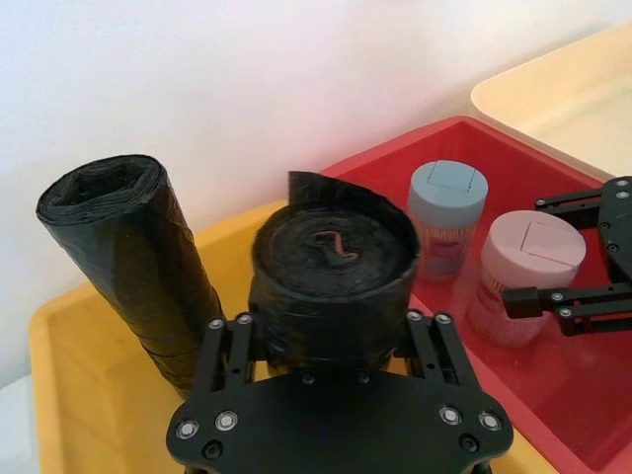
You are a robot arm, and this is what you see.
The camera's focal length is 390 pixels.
[request] Could you tell me the width of the garbage bag?
[reply] That'd be about 4.9 cm.
[request] In this picture, how far from the camera is the garbage bag?
[reply] Looks like 11.6 cm.
